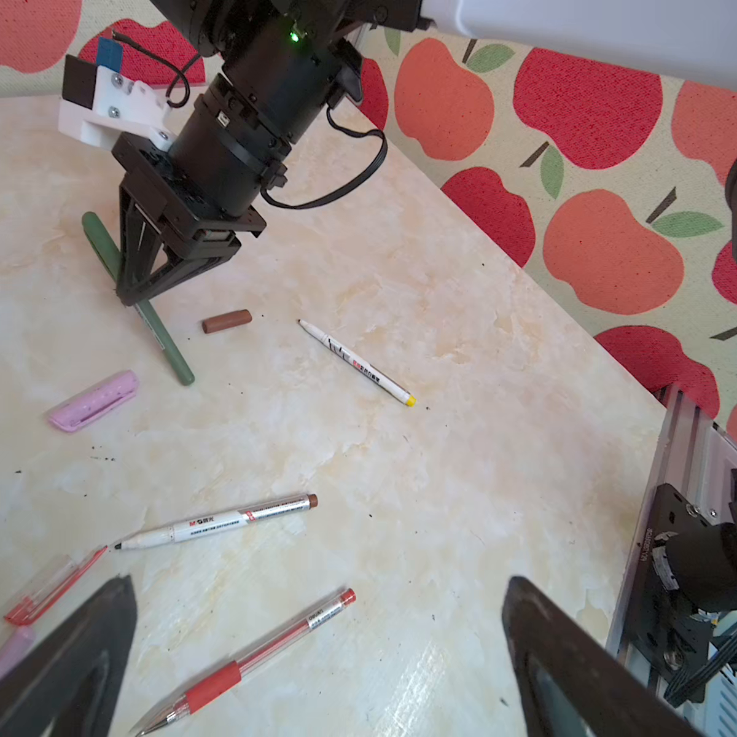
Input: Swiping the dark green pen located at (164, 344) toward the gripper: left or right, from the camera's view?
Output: right
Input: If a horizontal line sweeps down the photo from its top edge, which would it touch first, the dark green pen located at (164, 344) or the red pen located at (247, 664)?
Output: the dark green pen
